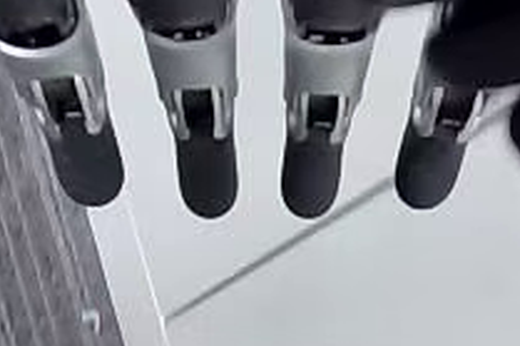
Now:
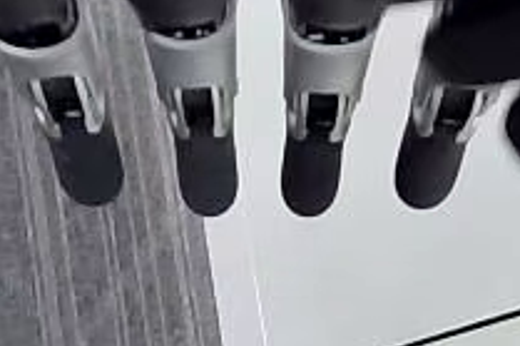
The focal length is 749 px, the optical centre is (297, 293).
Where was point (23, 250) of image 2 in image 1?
out of view
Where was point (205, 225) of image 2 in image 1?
hidden
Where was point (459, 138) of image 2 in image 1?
on the gripper
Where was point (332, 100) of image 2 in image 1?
on the gripper
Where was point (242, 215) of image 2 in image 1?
hidden
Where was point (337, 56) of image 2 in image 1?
on the gripper
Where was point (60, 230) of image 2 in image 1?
out of view
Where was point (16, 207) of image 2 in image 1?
out of view
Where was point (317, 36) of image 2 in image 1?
on the gripper
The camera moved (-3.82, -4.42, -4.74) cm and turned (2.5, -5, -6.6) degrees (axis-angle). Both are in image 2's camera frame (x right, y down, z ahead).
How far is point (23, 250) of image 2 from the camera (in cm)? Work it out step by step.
In image 1: out of view, so can't triangulate
Depth ~ 69.2 cm
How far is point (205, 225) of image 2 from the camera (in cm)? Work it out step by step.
In image 1: hidden, so can't triangulate
Depth ~ 77.4 cm
